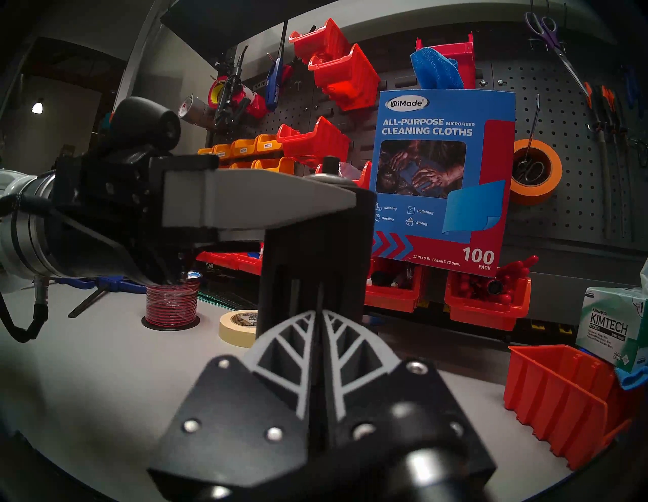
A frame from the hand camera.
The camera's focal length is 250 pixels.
Checking: how far is point (222,227) from my camera right now? (in millimeters)
About 103 millimeters.
Of the two, point (475,84) and point (267,314), which one is farther back?
I'd go with point (475,84).
I want to know how far point (537,408) is from the camera. (in millimeters)
Estimated at 192 millimeters.
is the camera less than 300 millimeters away from point (323,104)
(Y/N)
N.
When you look at this picture and think about how far things are from the camera, which would you say is nearer, point (186,138) or point (443,125)?
Point (443,125) is closer to the camera.
